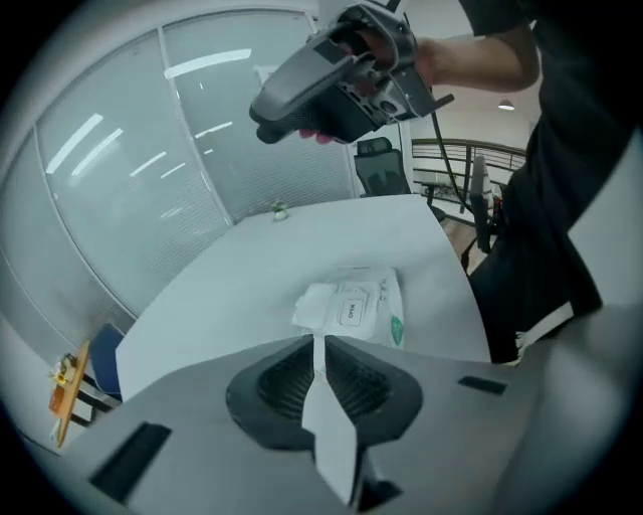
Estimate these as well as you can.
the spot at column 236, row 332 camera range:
0.27 m
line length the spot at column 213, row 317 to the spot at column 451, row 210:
2.44 m
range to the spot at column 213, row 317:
0.32 m
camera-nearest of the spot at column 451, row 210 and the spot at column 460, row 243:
the spot at column 460, row 243
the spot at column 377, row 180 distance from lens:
1.19 m
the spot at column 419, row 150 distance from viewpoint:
1.35 m
